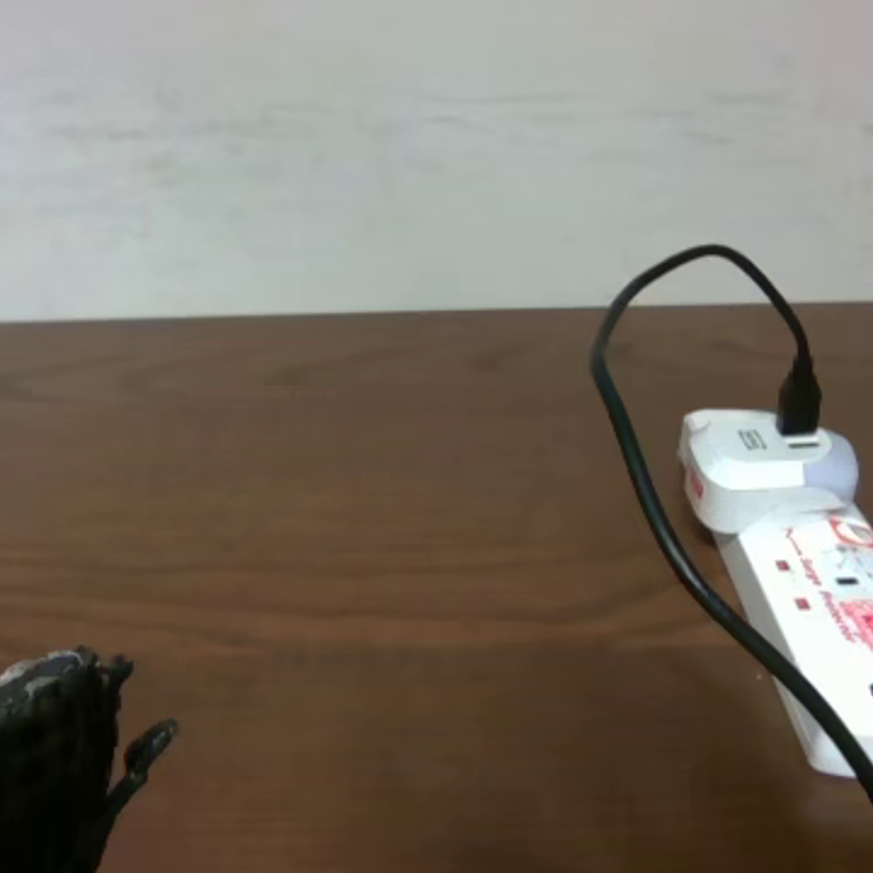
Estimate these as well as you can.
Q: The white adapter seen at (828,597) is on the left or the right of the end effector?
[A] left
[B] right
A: [B]
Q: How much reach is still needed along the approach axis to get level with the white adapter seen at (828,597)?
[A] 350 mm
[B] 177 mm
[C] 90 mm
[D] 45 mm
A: [B]
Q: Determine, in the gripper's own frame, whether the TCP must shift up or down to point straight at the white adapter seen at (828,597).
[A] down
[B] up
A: [A]
